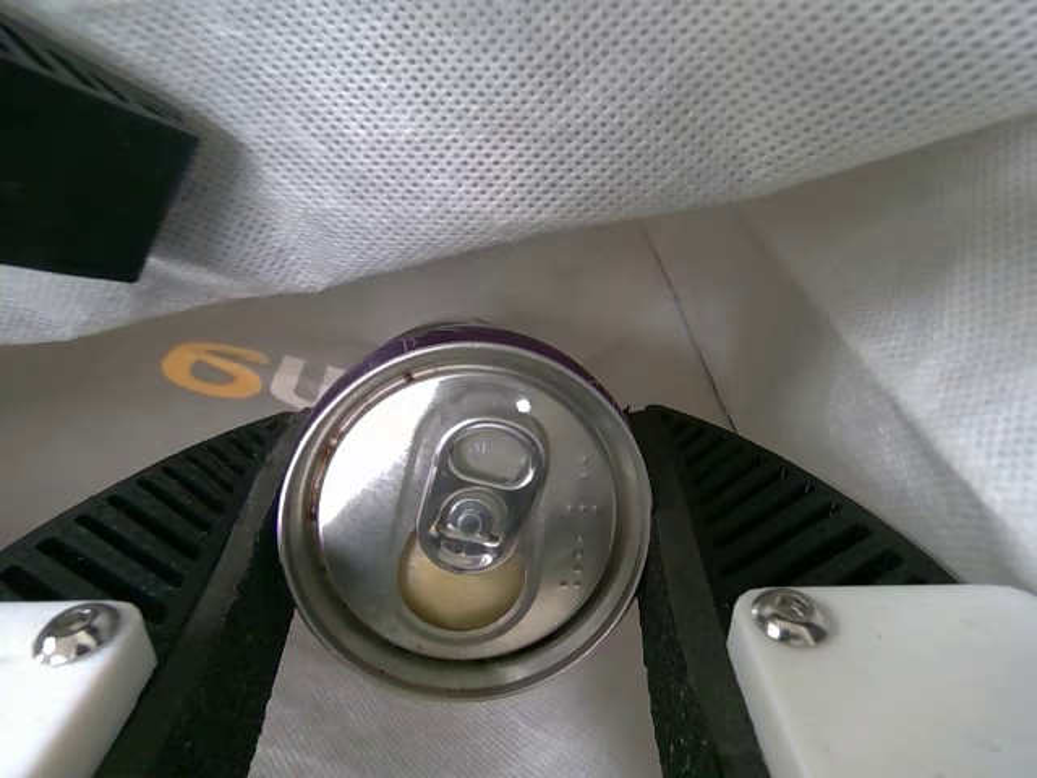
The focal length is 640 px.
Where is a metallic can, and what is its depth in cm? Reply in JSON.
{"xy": [465, 495], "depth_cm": 9.1}
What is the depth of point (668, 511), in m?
0.089
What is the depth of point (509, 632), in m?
0.094
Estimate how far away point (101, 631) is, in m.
0.062
